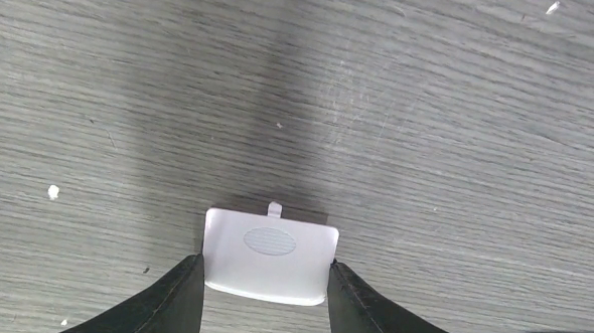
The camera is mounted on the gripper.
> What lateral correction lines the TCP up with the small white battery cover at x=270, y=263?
0.2 centimetres right
